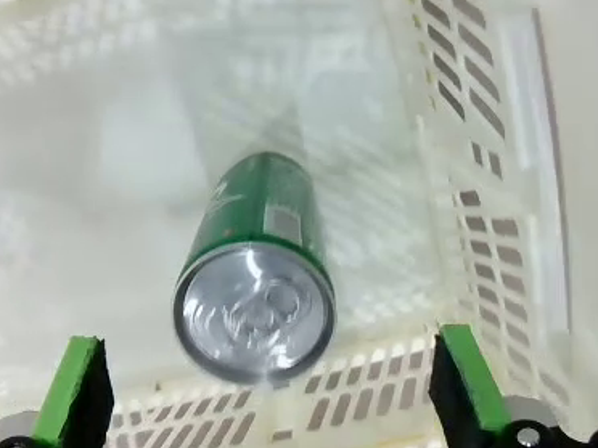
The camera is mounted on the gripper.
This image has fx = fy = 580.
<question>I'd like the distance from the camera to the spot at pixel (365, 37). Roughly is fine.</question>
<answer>That's 28 cm.</answer>
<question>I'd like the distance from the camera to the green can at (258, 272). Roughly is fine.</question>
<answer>That's 18 cm.</answer>
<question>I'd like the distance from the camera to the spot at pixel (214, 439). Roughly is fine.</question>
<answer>That's 28 cm.</answer>
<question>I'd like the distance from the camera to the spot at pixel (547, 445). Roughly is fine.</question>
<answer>That's 10 cm.</answer>
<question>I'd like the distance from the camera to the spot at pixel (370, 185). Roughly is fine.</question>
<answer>That's 30 cm.</answer>
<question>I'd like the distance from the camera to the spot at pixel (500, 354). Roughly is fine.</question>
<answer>That's 25 cm.</answer>
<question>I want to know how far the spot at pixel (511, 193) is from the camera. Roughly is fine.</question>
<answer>18 cm.</answer>
